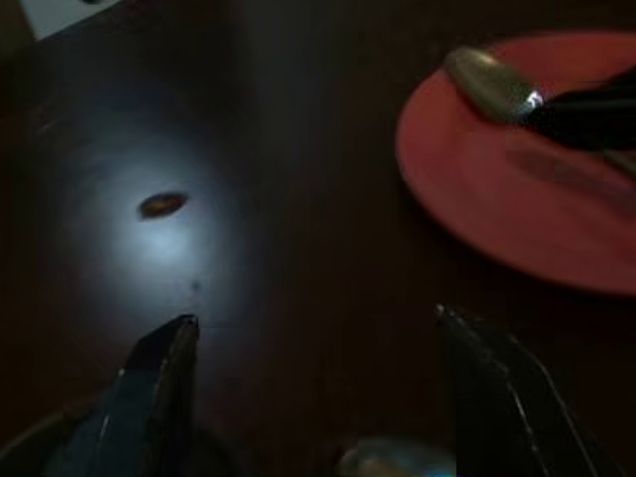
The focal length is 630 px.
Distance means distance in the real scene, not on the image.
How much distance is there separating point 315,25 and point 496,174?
0.723 ft

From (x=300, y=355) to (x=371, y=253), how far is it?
7.0cm

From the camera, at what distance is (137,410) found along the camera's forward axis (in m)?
0.073

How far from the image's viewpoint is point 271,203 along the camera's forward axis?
0.355 metres

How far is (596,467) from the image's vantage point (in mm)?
73

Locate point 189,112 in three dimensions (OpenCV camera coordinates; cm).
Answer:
(-9.0, -8.7, 42.9)

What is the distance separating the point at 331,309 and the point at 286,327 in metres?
0.023

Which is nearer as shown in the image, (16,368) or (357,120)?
(16,368)

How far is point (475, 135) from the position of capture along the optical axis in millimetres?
384

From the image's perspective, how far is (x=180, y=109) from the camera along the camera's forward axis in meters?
0.431

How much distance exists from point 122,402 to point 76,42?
1.663 ft

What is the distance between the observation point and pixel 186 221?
0.354 m

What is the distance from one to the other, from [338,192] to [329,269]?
2.26 inches

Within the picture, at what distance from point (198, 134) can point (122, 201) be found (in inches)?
2.88

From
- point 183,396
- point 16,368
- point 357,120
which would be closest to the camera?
point 183,396

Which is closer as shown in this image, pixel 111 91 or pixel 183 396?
pixel 183 396

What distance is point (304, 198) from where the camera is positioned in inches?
14.00

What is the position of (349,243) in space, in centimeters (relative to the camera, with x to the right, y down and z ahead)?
(1.6, 0.3, 32.9)

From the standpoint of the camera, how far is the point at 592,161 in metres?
0.357

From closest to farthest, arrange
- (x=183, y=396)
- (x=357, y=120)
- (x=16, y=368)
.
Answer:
(x=183, y=396) → (x=16, y=368) → (x=357, y=120)

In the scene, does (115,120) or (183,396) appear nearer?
(183,396)

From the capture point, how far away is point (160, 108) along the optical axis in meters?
0.434

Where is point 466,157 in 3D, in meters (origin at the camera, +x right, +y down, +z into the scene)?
(0.085, -0.047, 0.369)
